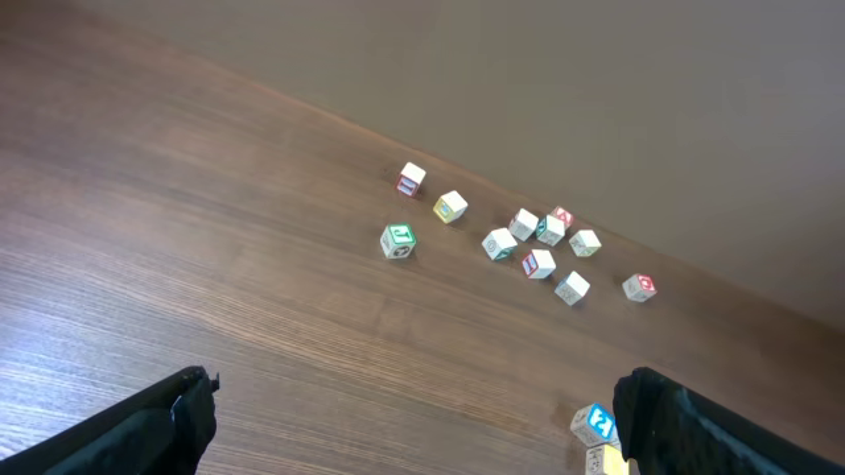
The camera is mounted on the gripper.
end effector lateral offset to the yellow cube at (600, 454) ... Right by 18.3 centimetres
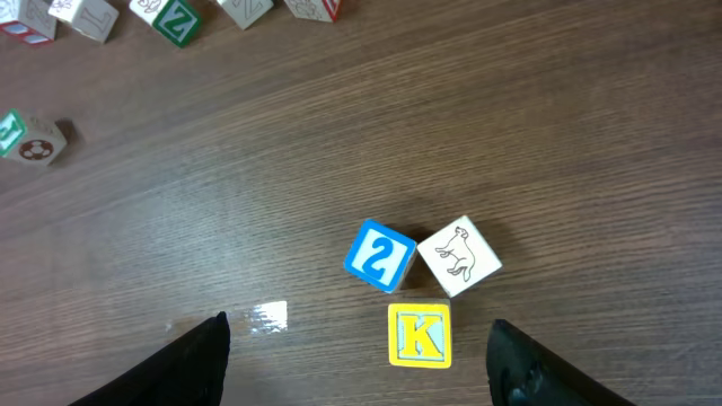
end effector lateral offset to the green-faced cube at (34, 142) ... Left by 25.1 centimetres
